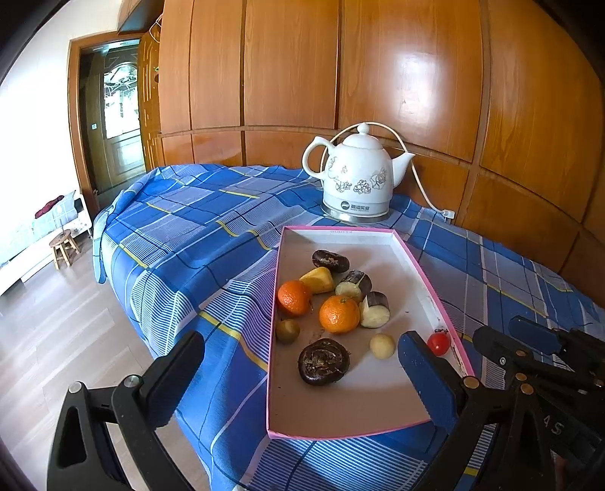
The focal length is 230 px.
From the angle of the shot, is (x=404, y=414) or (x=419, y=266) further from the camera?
(x=419, y=266)

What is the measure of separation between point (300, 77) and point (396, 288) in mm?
647

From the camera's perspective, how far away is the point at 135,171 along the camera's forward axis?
3182 millimetres

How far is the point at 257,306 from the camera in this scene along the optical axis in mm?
253

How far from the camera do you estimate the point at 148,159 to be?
2026 mm

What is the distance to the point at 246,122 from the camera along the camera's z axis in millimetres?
720

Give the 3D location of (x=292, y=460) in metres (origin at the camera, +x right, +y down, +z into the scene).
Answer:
(-0.007, 0.168, 0.146)

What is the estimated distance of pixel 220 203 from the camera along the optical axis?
1.739 feet

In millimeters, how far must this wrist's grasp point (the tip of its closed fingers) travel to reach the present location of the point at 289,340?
99

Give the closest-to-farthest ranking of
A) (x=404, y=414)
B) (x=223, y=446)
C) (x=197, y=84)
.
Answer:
(x=223, y=446), (x=404, y=414), (x=197, y=84)

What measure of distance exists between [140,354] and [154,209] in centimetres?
60.0

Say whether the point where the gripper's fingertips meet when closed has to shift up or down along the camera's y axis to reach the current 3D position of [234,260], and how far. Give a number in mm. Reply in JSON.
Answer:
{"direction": "up", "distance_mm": 39}

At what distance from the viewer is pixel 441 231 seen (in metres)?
0.441

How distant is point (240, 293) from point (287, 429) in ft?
0.553

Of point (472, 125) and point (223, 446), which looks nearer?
point (223, 446)

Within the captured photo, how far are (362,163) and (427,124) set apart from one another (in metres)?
0.248

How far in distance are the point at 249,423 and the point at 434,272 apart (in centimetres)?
32.8

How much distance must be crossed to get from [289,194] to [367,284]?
1.122 ft

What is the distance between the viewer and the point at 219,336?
232mm

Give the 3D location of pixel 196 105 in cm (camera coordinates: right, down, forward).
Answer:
(-47.7, -72.1, 79.9)

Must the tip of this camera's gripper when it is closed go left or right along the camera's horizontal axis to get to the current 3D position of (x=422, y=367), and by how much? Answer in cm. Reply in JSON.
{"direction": "right", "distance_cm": 5.0}

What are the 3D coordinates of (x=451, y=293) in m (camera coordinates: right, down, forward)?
(0.222, 0.044, 0.290)

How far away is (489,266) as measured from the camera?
35.5 cm

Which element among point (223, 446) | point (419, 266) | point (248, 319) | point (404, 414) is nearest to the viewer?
point (223, 446)

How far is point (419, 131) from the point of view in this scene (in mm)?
449

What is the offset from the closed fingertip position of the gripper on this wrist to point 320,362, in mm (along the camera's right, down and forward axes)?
(16, 48, 52)

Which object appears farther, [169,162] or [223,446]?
[169,162]
